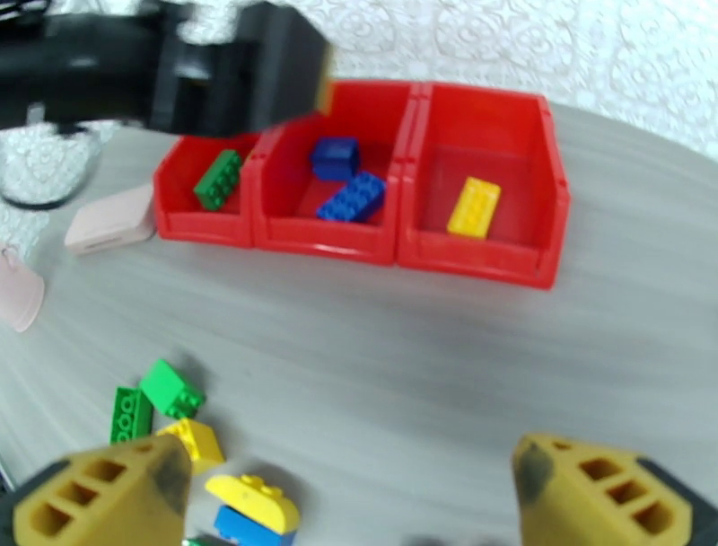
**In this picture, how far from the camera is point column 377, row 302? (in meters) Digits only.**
0.296

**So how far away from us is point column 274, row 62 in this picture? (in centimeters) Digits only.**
13.2

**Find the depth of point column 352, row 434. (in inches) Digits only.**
9.7

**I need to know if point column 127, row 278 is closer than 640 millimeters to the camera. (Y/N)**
Y

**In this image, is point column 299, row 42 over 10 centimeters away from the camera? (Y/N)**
Y

